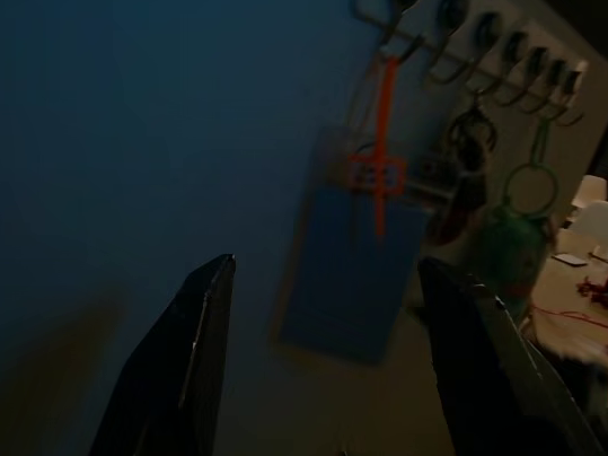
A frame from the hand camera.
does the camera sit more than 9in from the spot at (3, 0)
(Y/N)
N

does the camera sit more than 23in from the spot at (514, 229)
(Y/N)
N

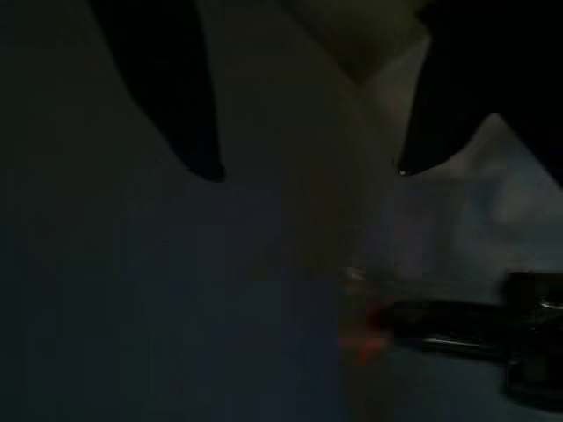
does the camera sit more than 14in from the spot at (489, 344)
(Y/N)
N

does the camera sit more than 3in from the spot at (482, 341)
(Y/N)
Y

